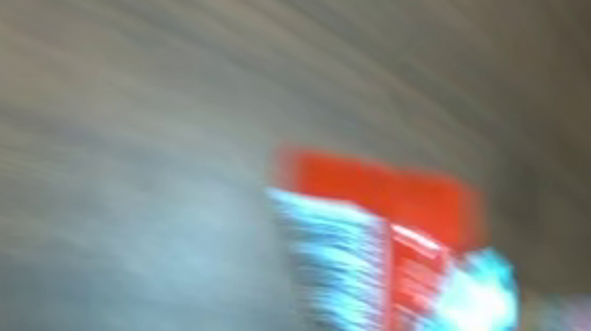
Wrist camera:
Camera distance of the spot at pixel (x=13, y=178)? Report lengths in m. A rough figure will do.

0.26

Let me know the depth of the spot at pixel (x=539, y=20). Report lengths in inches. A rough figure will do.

22

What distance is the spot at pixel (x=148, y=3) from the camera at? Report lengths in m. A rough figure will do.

0.30

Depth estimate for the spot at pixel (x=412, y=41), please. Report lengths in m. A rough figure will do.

0.44

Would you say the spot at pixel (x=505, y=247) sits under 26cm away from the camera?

no

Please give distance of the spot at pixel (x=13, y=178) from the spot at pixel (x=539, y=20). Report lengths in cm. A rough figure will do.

44

